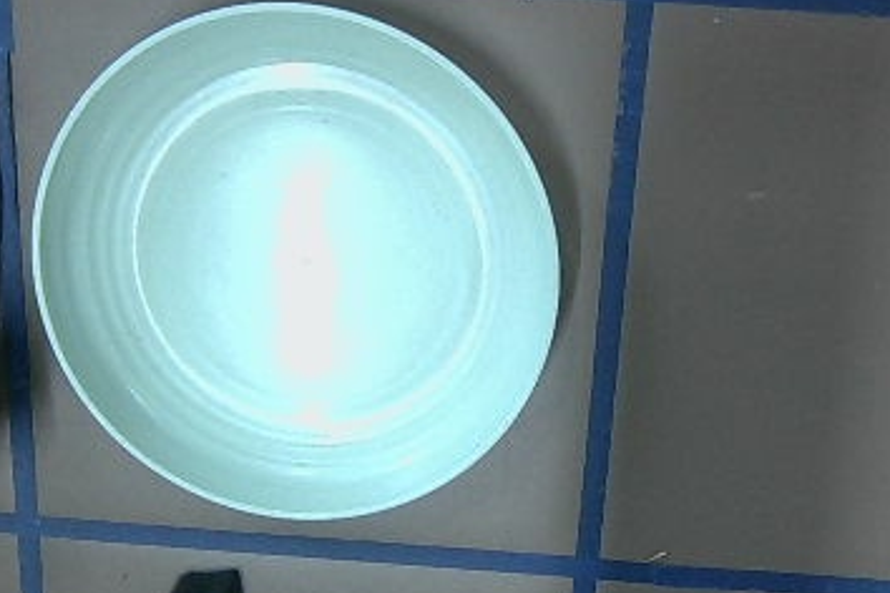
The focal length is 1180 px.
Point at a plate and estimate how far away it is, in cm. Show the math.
Location: (297, 260)
Edges: (36, 279), (558, 244)
Apparent span = √((558 − 36)² + (279 − 244)²) = 523 px
True span ≈ 19.5 cm
Distance = focal length × true span ÷ apparent span = 1180 × 19.5 ÷ 523 = 44.0 cm
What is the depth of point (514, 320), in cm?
44.5
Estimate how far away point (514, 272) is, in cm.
44.2
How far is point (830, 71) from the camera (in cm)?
43.1
